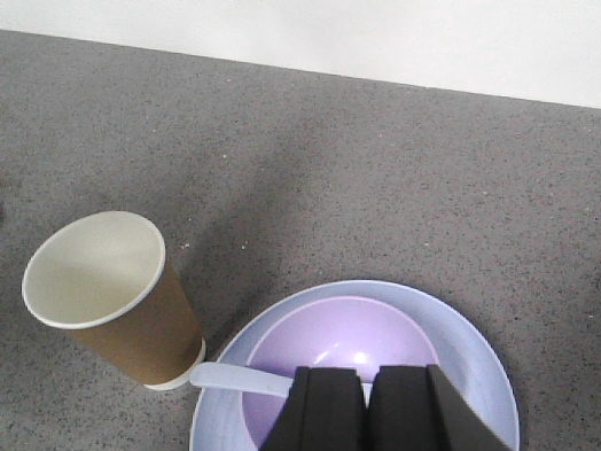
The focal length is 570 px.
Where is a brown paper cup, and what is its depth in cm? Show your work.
Location: (100, 281)
Edge pixels: (47, 241), (202, 338)
Apparent size = √((202 - 47)² + (338 - 241)²) = 183 px
Real size ≈ 12.7 cm
Distance = focal length · real size / apparent size = 570 · 12.7 / 183 = 39.6 cm
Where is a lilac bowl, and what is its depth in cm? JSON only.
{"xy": [360, 333], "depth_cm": 41.6}
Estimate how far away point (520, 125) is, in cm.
58.5
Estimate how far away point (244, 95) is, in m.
0.66
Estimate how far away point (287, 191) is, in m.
0.56
